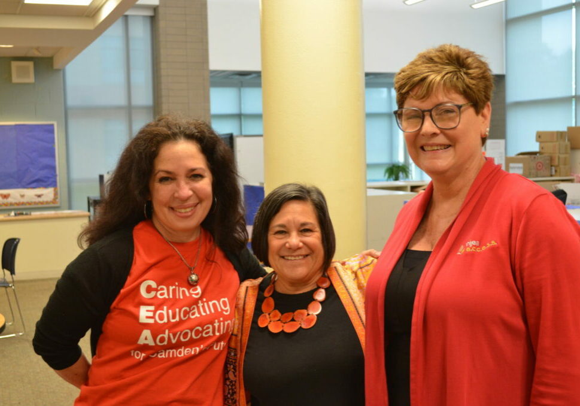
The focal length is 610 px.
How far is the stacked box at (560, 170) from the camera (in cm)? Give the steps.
Endpoints: (551, 171), (570, 170)
True size ≈ 34.0 cm
Apparent size = √((570 - 551)² + (171 - 170)²) = 19 px
Depth = focal length · true size / apparent size = 610 · 34.0 / 19 = 1091.6 cm
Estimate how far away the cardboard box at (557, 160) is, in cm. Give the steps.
Endpoints: (544, 154), (570, 153)
True size ≈ 43.3 cm
Apparent size = √((570 - 544)² + (154 - 153)²) = 26 px
Depth = focal length · true size / apparent size = 610 · 43.3 / 26 = 1015.9 cm
